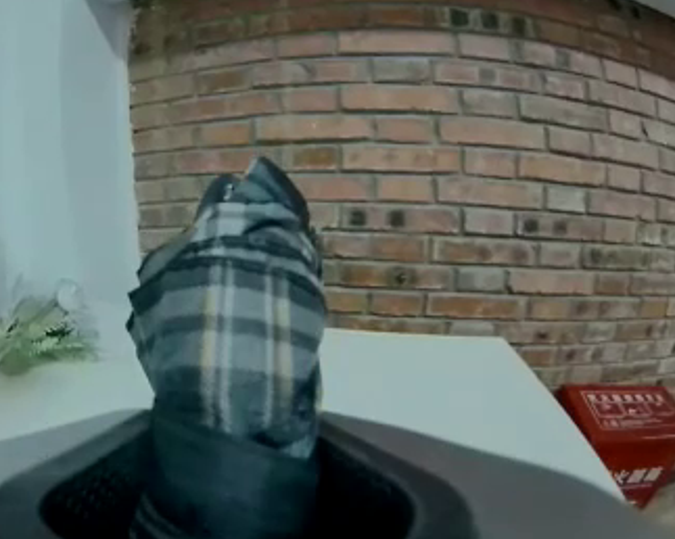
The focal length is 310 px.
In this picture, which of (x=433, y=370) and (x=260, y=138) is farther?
(x=260, y=138)

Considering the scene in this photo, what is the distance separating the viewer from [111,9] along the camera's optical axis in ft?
1.509

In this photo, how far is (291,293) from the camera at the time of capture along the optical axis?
0.300ft

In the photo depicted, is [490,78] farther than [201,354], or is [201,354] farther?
[490,78]

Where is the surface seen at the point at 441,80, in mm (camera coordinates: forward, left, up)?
(600, -228, 367)

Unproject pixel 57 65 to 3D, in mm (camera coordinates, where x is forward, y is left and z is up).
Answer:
(359, 482, 391)

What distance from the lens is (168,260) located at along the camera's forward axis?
0.275ft

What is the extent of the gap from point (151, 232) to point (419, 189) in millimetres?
605

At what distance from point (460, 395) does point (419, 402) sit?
2.20 inches

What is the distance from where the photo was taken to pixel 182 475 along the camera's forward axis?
0.232 ft

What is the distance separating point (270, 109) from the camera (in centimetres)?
59.9

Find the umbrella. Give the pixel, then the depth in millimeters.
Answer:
[228,310], 81 millimeters

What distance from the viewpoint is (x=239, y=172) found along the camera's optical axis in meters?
0.626

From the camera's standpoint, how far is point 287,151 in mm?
622

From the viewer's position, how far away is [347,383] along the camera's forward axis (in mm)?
375

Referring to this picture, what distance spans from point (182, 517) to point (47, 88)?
2.312 feet

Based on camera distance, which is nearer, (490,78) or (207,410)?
(207,410)

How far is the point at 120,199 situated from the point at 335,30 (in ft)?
1.969
